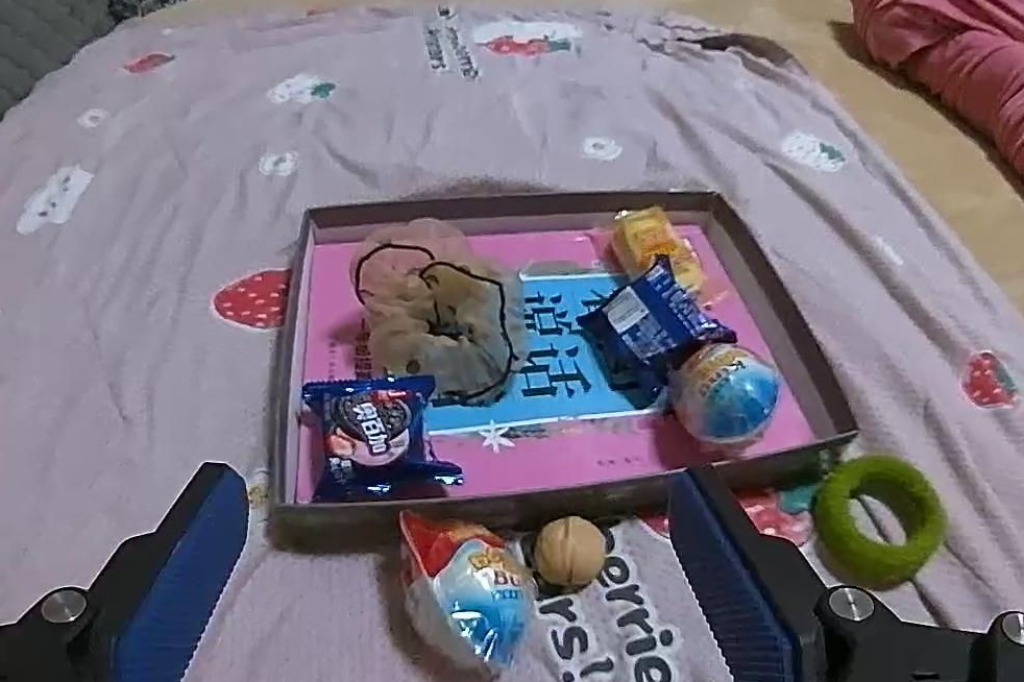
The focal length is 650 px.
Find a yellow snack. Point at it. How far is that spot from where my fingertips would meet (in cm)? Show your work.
Where the fingertips would meet: at (463, 466), depth ≈ 13.1 cm
Yellow snack: at (653, 243), depth ≈ 40.8 cm
Forward = object depth - fingertip depth = 40.8 - 13.1 = 27.7 cm
Right of the fingertips ≈ 12.4 cm
Down from the fingertips ≈ -7.1 cm
Distance = sqrt(forward^2 + right^2 + down^2) = sqrt(27.7^2 + 12.4^2 + (-7.1)^2) = 31.2 cm
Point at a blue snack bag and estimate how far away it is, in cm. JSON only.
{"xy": [648, 321], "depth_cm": 35.8}
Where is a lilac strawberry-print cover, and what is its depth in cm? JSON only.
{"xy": [111, 316], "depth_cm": 38.6}
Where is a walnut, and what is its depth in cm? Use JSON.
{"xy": [569, 551], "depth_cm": 27.1}
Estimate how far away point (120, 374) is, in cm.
35.1
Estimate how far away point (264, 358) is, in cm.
37.3
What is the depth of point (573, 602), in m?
0.271
